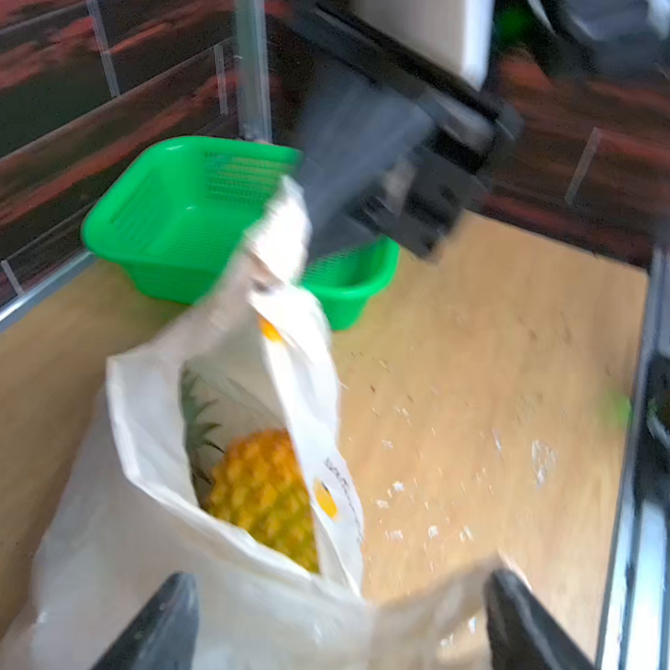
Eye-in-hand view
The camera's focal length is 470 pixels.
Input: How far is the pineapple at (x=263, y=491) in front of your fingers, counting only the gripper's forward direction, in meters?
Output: 0.187 meters
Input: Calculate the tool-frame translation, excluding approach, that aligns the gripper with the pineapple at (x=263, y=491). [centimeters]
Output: 4.8 centimeters to the left, 16.1 centimeters down
